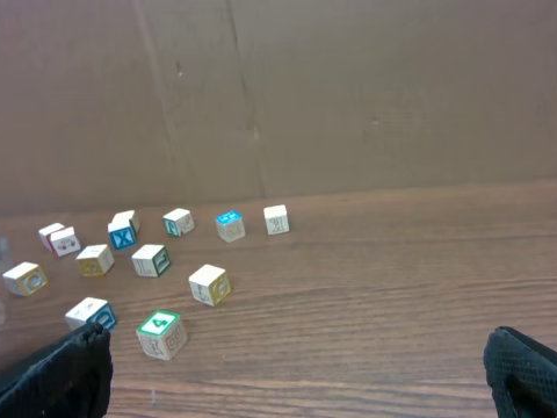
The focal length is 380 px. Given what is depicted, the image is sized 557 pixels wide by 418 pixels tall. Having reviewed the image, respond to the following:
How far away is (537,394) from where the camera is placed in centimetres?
7.2

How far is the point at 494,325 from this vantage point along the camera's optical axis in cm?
31.8

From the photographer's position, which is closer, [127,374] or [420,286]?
[127,374]

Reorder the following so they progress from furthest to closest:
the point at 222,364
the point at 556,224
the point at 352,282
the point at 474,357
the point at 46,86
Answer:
1. the point at 46,86
2. the point at 556,224
3. the point at 352,282
4. the point at 222,364
5. the point at 474,357

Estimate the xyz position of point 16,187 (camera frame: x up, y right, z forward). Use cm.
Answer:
(4.2, -50.5, 76.3)

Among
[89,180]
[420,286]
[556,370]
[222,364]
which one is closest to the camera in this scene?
[556,370]

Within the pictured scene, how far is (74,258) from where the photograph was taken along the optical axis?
0.569 meters

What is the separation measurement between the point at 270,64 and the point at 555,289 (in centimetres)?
46.2

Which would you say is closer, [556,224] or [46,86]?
[556,224]

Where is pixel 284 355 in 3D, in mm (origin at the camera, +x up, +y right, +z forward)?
(-129, 6, 331)

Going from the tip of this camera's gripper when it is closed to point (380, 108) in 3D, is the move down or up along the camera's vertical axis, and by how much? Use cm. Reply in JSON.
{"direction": "up", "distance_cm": 18.7}

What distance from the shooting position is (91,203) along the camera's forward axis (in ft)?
2.433

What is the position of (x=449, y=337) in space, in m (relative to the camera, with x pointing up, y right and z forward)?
(-0.112, 0.149, 0.317)

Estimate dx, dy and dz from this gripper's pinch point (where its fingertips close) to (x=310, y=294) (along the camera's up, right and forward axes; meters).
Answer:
(-0.057, 0.028, 0.307)

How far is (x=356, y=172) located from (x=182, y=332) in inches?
14.78

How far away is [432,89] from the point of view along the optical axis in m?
0.536

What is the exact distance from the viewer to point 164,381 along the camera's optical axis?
0.331 meters

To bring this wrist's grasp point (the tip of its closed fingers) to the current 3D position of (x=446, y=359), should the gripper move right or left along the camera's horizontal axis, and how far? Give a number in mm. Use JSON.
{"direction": "right", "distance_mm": 130}

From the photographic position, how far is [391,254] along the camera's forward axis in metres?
0.442

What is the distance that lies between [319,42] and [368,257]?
0.316 m

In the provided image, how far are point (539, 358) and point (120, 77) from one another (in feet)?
2.199

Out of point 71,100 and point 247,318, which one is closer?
point 247,318

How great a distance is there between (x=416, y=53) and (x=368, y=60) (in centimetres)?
6.7

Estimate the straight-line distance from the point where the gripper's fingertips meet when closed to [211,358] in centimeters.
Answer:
27.7

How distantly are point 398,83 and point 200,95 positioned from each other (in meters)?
0.307

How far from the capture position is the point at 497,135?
1.792 ft

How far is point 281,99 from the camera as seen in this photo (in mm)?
583
